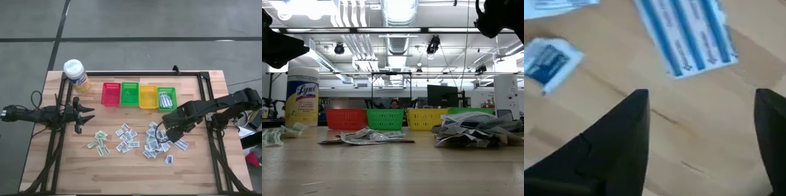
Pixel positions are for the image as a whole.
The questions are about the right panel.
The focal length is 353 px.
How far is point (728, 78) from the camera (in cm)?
26.9
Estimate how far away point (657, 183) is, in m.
0.325
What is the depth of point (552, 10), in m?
0.224
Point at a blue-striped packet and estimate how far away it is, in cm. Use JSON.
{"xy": [681, 15], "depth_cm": 24.4}
